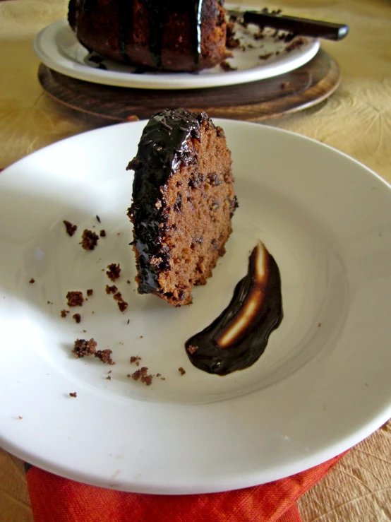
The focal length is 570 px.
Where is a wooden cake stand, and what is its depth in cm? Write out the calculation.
Pixel: (205, 98)
Opposite edges: (51, 96), (334, 90)
Size in the image = √((334 - 51)² + (96 - 90)²) = 283 px
Real size ≈ 24.9 cm
Depth = focal length · real size / size in the image = 570 · 24.9 / 283 = 50.2 cm
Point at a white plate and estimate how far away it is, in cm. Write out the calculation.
Pixel: (118, 74)
Opposite edges: (40, 59), (307, 61)
Size in the image = √((307 - 40)² + (61 - 59)²) = 267 px
Real size ≈ 23.4 cm
Depth = focal length · real size / size in the image = 570 · 23.4 / 267 = 50.0 cm
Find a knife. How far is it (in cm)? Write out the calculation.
Pixel: (294, 24)
Opposite edges: (228, 13), (346, 34)
Size in the image = √((346 - 228)² + (34 - 13)²) = 120 px
Real size ≈ 11.5 cm
Depth = focal length · real size / size in the image = 570 · 11.5 / 120 = 54.6 cm
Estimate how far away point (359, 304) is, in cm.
33.5
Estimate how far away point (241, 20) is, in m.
0.608
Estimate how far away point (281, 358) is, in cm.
33.7
